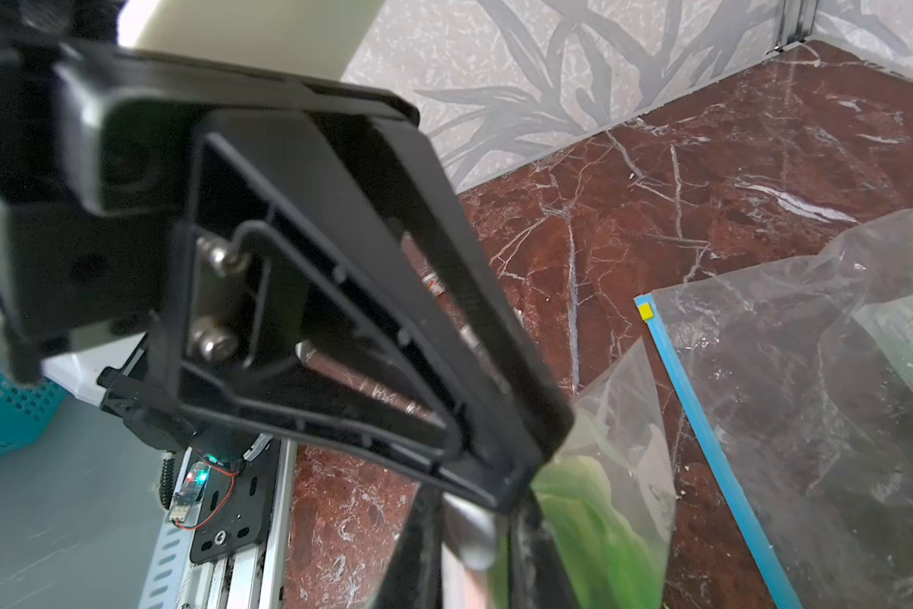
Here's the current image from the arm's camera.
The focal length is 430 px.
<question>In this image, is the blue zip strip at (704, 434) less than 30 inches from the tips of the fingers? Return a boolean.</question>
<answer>True</answer>
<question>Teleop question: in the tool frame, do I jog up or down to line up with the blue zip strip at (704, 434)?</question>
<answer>Down</answer>
